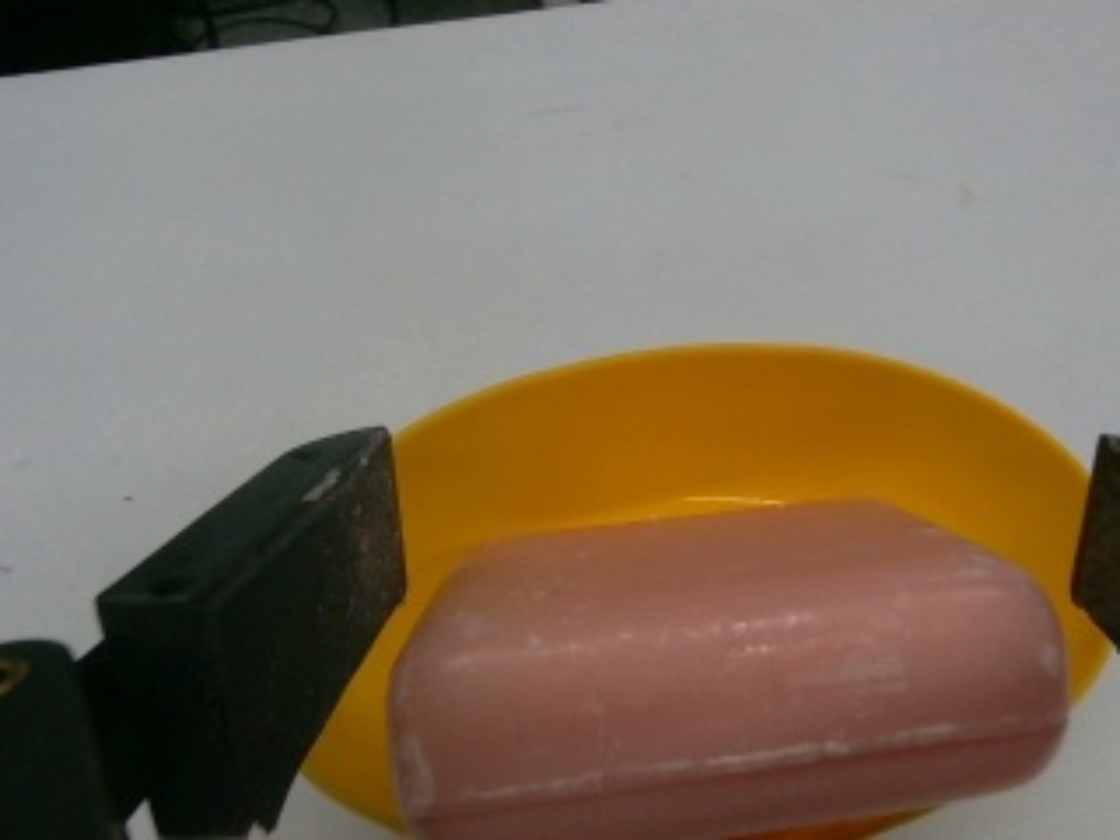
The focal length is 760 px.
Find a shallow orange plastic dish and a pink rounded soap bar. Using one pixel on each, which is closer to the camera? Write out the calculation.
Shallow orange plastic dish: pixel (715, 428), depth: about 13.6 cm
Pink rounded soap bar: pixel (719, 673), depth: about 8.1 cm
Depths: 8.1 < 13.6
Closer to the camera: pink rounded soap bar
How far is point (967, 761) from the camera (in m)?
0.084
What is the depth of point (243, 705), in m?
0.062
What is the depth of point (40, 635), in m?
0.156
